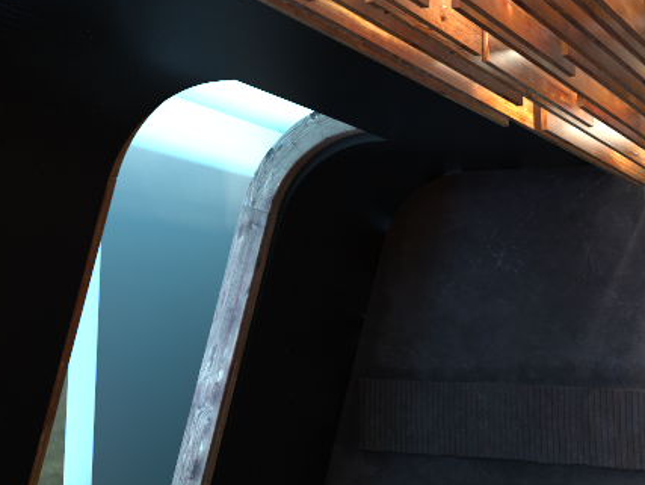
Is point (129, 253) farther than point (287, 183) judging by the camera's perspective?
Yes

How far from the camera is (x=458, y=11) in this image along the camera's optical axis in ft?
13.6

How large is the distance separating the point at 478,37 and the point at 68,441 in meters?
4.35

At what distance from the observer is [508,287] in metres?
8.62

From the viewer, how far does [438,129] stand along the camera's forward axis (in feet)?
22.9

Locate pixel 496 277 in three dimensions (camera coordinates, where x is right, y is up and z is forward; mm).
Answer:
(1075, -199, 8650)

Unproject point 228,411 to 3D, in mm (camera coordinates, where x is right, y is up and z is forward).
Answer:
(-534, -935, 7623)

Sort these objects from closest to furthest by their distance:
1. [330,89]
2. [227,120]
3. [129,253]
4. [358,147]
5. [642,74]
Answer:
[642,74], [330,89], [358,147], [129,253], [227,120]

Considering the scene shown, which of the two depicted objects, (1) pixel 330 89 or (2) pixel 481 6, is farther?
(1) pixel 330 89

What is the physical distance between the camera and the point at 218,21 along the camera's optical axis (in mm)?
4725

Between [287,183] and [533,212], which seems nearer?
[287,183]

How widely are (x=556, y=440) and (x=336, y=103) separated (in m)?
3.08

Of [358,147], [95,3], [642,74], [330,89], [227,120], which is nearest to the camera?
[95,3]

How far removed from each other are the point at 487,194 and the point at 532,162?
51cm

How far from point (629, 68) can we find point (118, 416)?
434 centimetres

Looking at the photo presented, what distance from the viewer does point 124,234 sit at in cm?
829

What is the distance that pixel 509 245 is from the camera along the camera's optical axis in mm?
8633

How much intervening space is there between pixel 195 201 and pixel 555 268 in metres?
2.40

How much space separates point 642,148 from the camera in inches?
268

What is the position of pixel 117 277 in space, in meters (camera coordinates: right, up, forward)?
(-1.27, -0.22, 8.21)

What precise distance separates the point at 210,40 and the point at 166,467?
14.3 ft

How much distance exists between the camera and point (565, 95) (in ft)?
18.8

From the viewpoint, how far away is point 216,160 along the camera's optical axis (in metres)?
9.40
